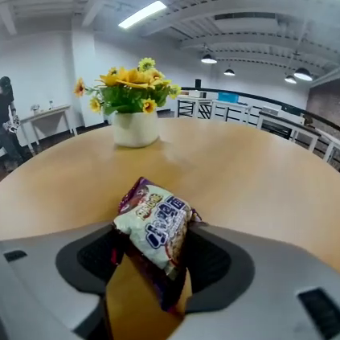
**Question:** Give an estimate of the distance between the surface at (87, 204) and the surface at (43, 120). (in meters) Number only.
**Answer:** 3.39

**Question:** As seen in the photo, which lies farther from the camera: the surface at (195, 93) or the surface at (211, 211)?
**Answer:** surface at (195, 93)

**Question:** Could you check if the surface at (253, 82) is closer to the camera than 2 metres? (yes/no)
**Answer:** no

